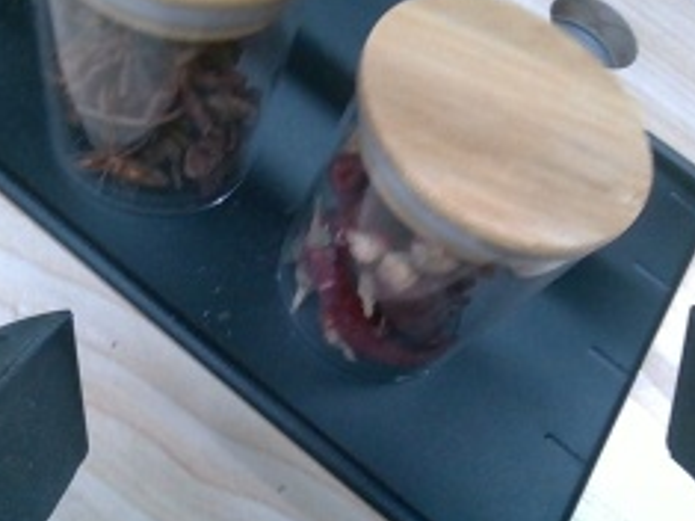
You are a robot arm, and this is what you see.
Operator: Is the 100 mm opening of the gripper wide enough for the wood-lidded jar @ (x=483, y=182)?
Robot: Yes.
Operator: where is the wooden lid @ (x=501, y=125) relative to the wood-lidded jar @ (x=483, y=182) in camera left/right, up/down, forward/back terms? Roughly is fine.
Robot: 6 mm to the right / 13 mm up / 8 mm forward.
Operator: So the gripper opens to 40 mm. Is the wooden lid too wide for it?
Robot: Yes.
